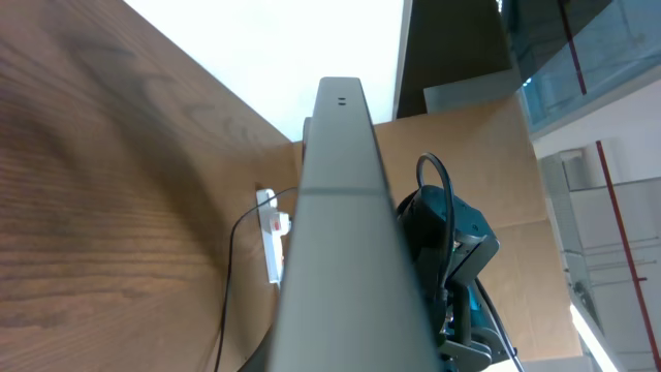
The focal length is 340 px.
closest between the surface at (446, 264) and the surface at (533, 219): The surface at (446, 264).
camera distance the surface at (466, 161) minus the surface at (423, 216): 84 cm.
the surface at (2, 214) depth estimate: 23 cm.
Euclidean distance the surface at (446, 264) to the surface at (533, 219): 97 cm.
which farther the surface at (89, 332) vs the surface at (9, 245): The surface at (89, 332).
